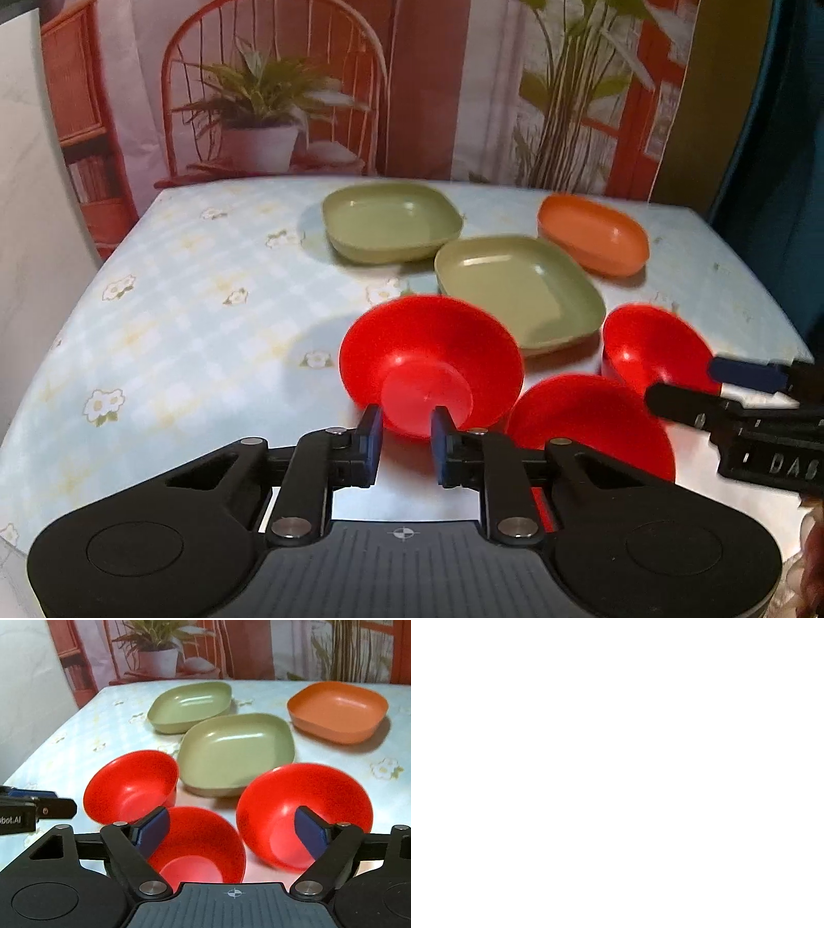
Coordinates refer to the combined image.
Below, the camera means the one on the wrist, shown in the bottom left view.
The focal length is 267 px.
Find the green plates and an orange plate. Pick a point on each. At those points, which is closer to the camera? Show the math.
Green plates: pixel (191, 706), depth ~ 48.1 cm
Orange plate: pixel (338, 711), depth ~ 39.4 cm
Compare the depths: 39.4 < 48.1
Closer to the camera: orange plate
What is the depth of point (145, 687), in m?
0.619
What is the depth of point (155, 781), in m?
0.307
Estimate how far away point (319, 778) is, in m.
0.244
